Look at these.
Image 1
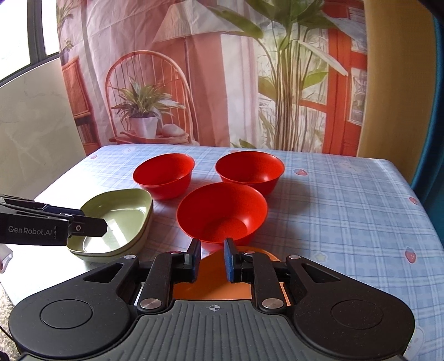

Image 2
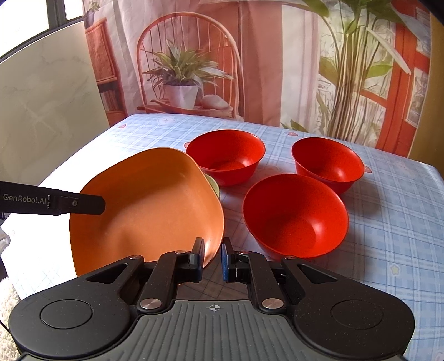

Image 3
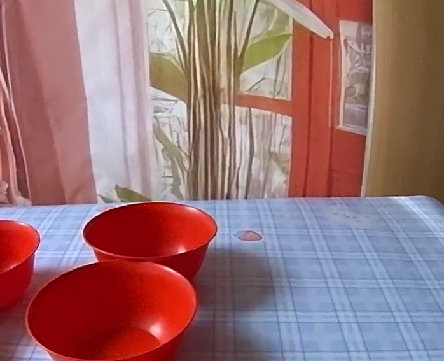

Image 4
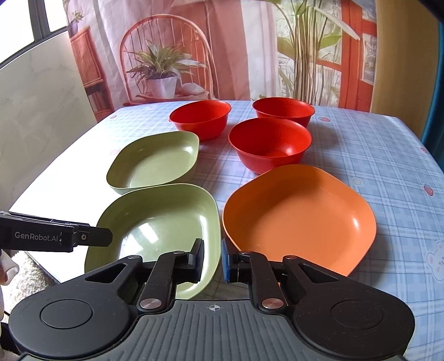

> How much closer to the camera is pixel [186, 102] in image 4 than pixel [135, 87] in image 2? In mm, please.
146 mm
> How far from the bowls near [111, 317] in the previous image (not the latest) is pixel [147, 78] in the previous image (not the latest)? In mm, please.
387 mm
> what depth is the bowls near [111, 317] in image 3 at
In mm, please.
357 mm
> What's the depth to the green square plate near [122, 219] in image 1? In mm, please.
337 mm
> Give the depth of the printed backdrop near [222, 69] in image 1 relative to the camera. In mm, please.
513 mm
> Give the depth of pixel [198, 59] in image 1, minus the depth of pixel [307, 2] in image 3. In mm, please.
-86 mm
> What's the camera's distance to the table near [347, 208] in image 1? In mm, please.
308 mm
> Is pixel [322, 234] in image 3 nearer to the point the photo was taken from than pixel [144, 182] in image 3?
Yes
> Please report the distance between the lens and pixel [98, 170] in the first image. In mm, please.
531 mm
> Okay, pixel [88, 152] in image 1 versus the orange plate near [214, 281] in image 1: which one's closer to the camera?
The orange plate near [214, 281] in image 1
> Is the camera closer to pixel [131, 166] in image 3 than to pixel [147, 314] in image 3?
No
